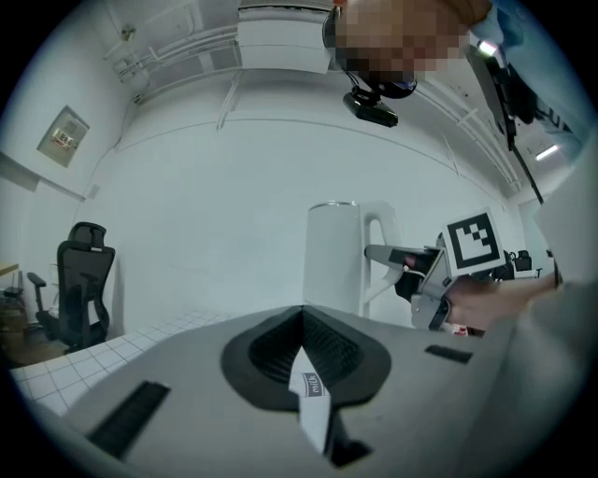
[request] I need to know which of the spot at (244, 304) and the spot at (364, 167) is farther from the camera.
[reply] The spot at (364, 167).
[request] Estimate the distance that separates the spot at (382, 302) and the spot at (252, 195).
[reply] 91.1 cm.
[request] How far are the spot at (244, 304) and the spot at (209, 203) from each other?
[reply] 55.7 cm.
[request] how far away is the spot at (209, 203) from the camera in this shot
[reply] 66.2 cm.
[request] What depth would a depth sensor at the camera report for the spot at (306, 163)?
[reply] 73.8 cm.
